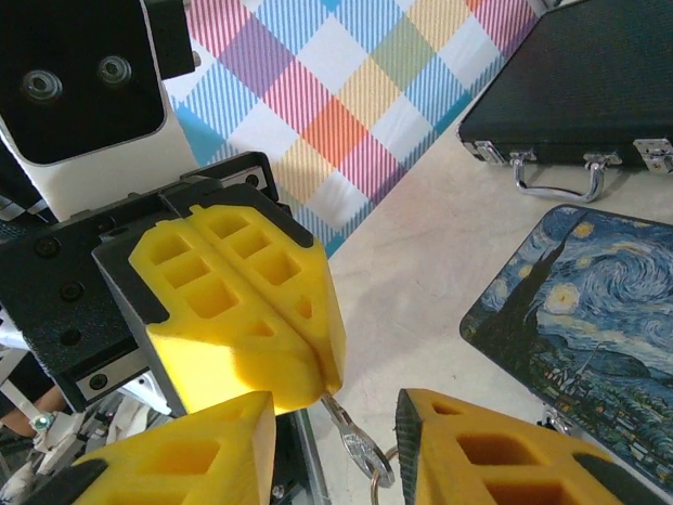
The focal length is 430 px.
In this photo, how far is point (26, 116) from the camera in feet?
0.35

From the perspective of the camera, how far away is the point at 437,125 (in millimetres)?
784

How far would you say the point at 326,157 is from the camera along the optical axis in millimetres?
753

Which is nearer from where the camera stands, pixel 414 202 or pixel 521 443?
pixel 521 443

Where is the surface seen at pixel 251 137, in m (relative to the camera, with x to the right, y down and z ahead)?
(-0.141, -0.193, 0.709)

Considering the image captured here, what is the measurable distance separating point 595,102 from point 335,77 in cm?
43.3

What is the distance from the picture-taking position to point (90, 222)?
12.6 centimetres

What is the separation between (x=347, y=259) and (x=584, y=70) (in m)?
0.40

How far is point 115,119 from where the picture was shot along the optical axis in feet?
0.40

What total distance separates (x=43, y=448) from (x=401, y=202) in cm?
125.7

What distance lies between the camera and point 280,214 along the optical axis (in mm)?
127

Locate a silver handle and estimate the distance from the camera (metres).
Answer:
(554, 178), 0.455 metres

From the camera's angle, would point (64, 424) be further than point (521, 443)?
Yes

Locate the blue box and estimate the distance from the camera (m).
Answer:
(596, 306), 0.257 m

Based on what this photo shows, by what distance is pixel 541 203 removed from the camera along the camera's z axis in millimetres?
449

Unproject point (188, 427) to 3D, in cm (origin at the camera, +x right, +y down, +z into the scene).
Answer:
(-2.6, 3.0, 7.3)

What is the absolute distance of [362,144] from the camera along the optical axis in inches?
29.97

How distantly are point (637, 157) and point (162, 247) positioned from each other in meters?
0.39

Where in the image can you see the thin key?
(354, 442)

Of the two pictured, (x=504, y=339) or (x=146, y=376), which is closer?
(x=504, y=339)
